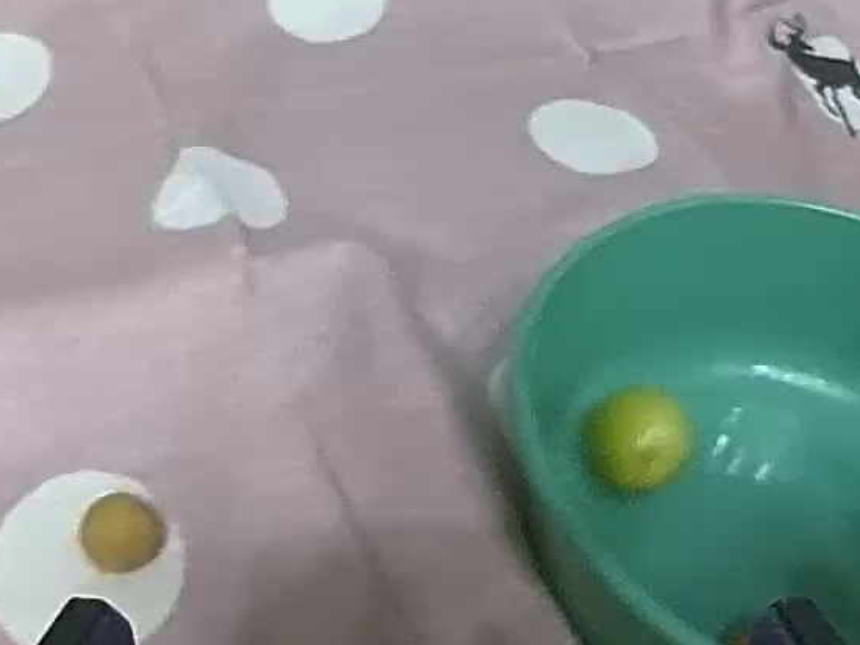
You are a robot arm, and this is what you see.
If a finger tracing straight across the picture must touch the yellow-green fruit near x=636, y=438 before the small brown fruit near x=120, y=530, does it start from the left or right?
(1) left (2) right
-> 2
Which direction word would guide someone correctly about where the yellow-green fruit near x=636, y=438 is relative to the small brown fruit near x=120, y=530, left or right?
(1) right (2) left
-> 1
